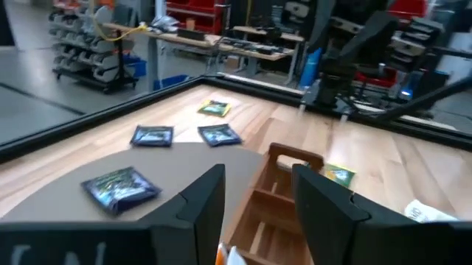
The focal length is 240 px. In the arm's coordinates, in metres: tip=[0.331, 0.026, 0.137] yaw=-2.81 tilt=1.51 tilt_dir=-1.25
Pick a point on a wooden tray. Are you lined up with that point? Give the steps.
Wooden tray: pixel (264, 232)
Spot straight below the gripper: below the image
Gap right in the image ≈ 0.040 m
Gap up in the image ≈ 0.097 m
Image right, in the arm's axes = (cos(yaw), sin(yaw)) = (cos(-2.81), sin(-2.81)) = (-0.946, -0.326)
Image up, in the arm's axes = (-sin(yaw), cos(yaw)) = (0.326, -0.946)
Move = gap right * image right + gap up * image up = 0.040 * (-0.946, -0.326) + 0.097 * (0.326, -0.946) = (-0.006, -0.105) m
Goal = tip + move = (0.331, 0.026) + (-0.006, -0.105) = (0.325, -0.079) m
Length of the move = sqrt((-0.006)^2 + (-0.105)^2) = 0.105 m
Lined up (within 0.02 m)? 0.105 >= 0.02, so no
